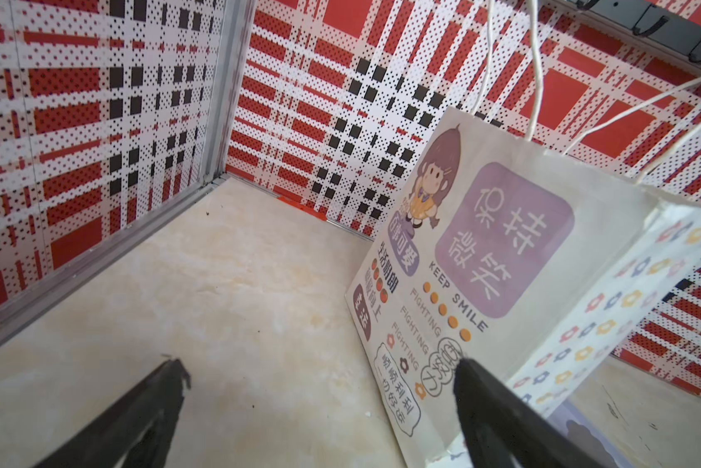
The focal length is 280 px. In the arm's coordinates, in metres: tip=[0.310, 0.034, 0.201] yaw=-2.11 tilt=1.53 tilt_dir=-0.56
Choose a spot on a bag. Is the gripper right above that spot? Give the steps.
Bag: pixel (525, 254)
Going straight down, the gripper lands: below the picture
Error right in the picture ~ 0.126 m
Error up in the picture ~ 0.083 m
Picture right, in the arm's axes = (cos(yaw), sin(yaw)) = (cos(-2.11), sin(-2.11)) = (-0.513, -0.858)
Picture up, in the arm's axes = (-sin(yaw), cos(yaw)) = (0.858, -0.513)
Move = error right * picture right + error up * picture up = 0.126 * (-0.513, -0.858) + 0.083 * (0.858, -0.513) = (0.007, -0.151) m
New position = tip + move = (0.310, 0.034) + (0.007, -0.151) = (0.317, -0.117) m
Distance to move = sqrt(0.007**2 + (-0.151)**2) = 0.151 m
Lined up (within 0.02 m)? 0.151 >= 0.02, so no
